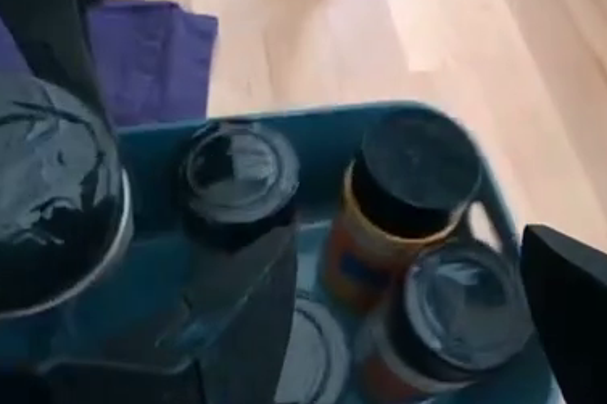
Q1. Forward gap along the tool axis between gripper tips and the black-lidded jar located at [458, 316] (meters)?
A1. 0.040

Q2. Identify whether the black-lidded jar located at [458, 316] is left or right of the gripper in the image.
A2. right

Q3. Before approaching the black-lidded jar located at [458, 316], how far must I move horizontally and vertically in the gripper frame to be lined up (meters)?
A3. right 0.020 and down 0.046

